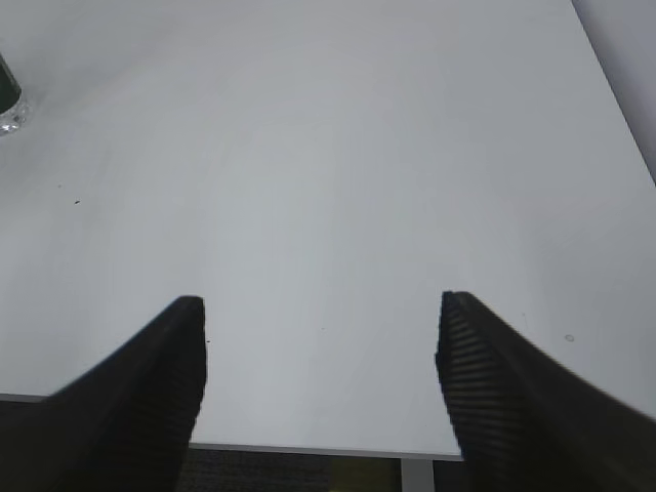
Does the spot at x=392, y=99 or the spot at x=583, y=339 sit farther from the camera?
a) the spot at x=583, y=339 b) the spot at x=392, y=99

b

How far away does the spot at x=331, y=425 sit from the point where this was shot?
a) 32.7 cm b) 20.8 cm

a

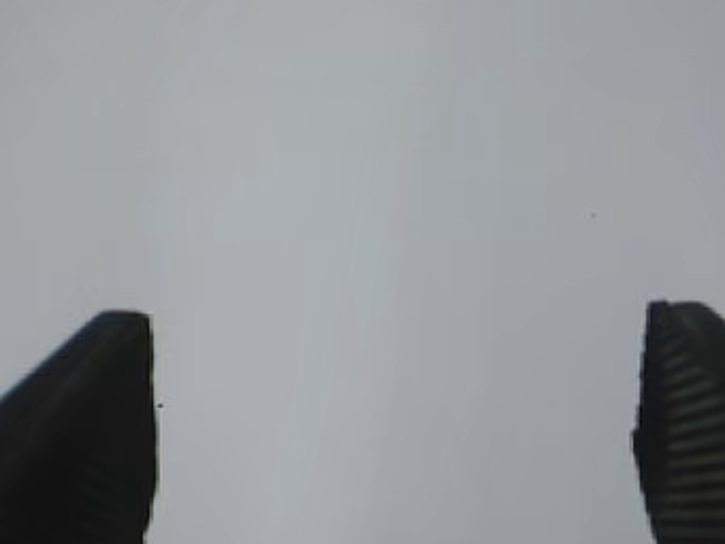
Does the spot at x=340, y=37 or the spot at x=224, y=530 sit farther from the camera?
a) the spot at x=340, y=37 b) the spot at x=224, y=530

a

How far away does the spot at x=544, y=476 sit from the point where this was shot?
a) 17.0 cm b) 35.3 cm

b

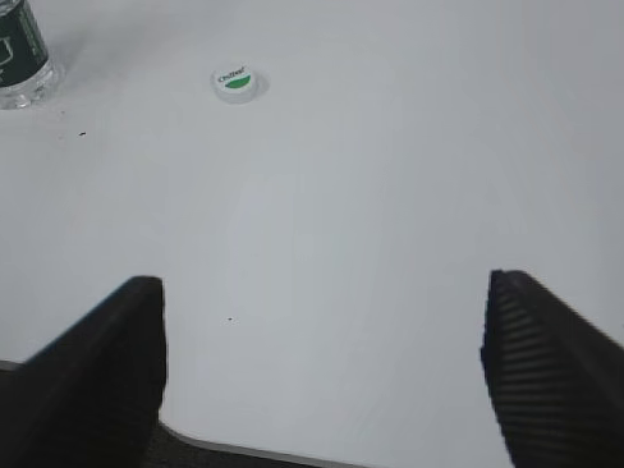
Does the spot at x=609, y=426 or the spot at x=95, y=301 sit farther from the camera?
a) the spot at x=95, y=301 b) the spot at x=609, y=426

a

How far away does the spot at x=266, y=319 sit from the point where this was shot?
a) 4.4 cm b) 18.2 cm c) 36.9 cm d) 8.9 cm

c

